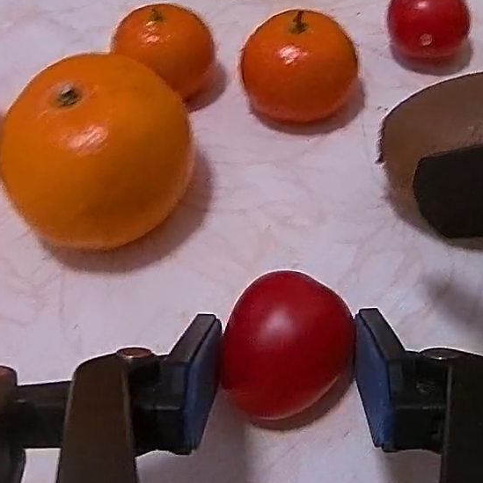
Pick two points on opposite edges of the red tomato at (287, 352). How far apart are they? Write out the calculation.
True size ≈ 3.5 cm
Endpoints: (280, 421), (296, 272)
Size in the image = √((296 − 280)² + (421 − 272)²) = 150 px
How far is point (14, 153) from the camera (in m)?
0.169
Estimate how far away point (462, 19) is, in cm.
22.3
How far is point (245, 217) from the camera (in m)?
0.195
